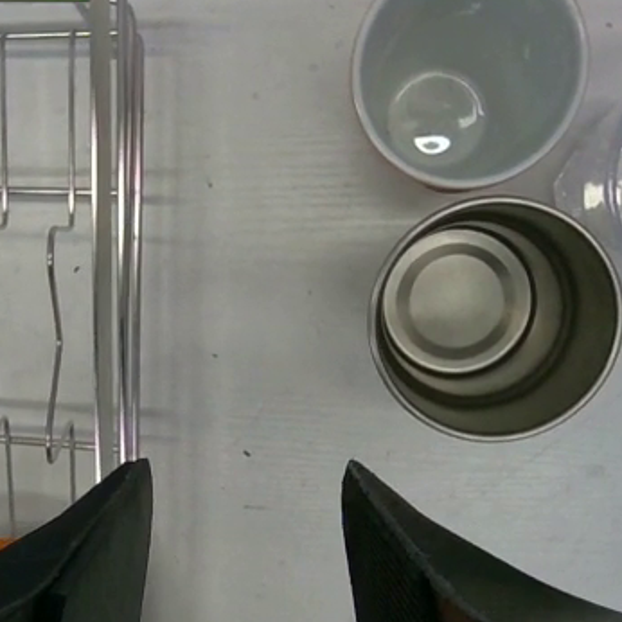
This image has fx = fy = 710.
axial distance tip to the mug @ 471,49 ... 6.5 in
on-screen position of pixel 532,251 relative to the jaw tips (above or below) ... above
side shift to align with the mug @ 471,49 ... right 3.2 in
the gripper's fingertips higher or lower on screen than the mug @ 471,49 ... lower
